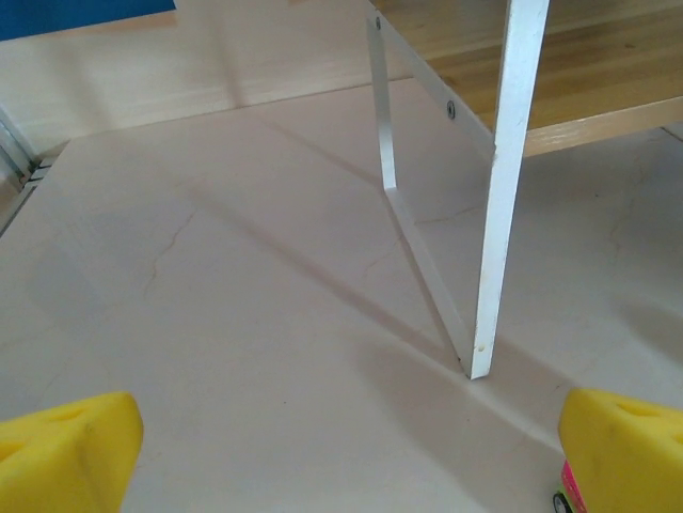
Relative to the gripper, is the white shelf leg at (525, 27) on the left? No.
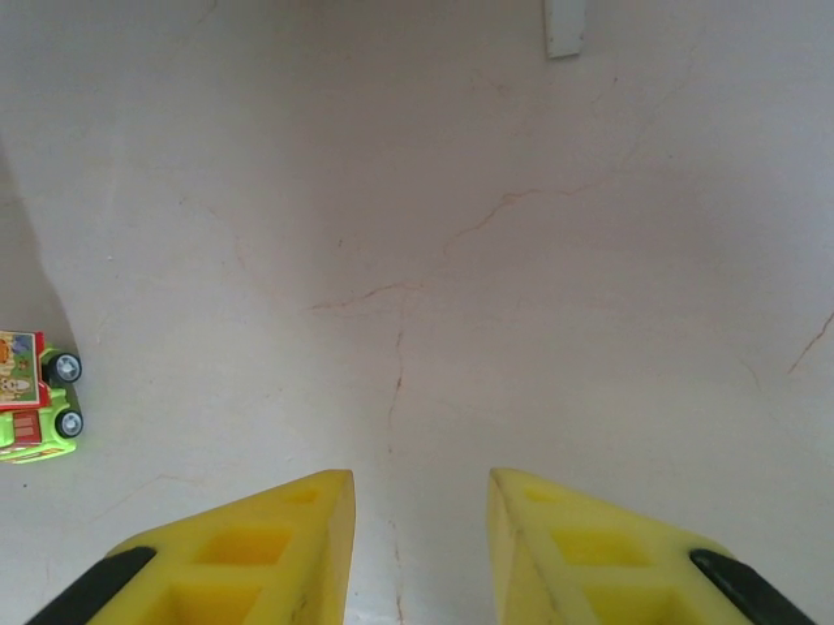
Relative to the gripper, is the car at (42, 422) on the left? Yes.
